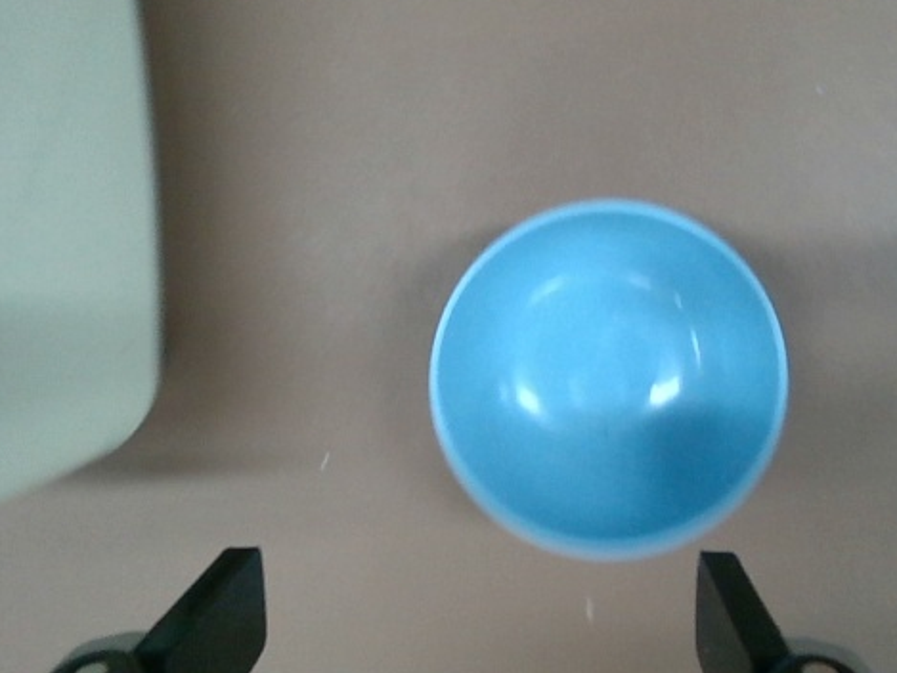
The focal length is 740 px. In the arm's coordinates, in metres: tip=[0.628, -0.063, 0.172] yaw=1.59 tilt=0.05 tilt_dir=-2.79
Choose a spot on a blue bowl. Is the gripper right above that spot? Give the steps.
Blue bowl: at (611, 364)
Going straight down, the gripper lands at: (507, 452)
Gap right in the image ≈ 0.045 m
Gap up in the image ≈ 0.034 m
Image right, in the arm's axes = (cos(yaw), sin(yaw)) = (cos(1.59), sin(1.59)) = (-0.019, 1.000)
Image up, in the arm's axes = (-sin(yaw), cos(yaw)) = (-1.000, -0.019)
Move = gap right × image right + gap up × image up = 0.045 × (-0.019, 1.000) + 0.034 × (-1.000, -0.019) = (-0.035, 0.044) m
New position = tip + move = (0.628, -0.063) + (-0.035, 0.044) = (0.593, -0.019) m
Length of the move = √((-0.035)² + 0.044²) = 0.056 m
Lined up (within 0.02 m)? 0.056 ≥ 0.02, so no
